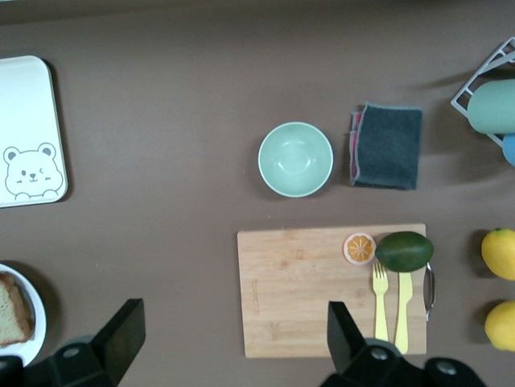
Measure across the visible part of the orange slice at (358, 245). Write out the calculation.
Real size: about 5.4 cm
Opposite edges: (356, 263), (361, 233)
Size in pixels = sqrt((361 - 356)^2 + (263 - 233)^2) = 30 px
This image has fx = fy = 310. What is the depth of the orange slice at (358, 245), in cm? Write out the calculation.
Depth = focal length * real size / size in pixels = 310 * 5.4 / 30 = 55.8 cm
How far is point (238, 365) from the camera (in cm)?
59.4
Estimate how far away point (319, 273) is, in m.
0.554
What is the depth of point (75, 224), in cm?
59.4
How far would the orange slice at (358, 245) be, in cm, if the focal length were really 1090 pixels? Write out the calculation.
Depth = focal length * real size / size in pixels = 1090 * 5.4 / 30 = 196.2 cm
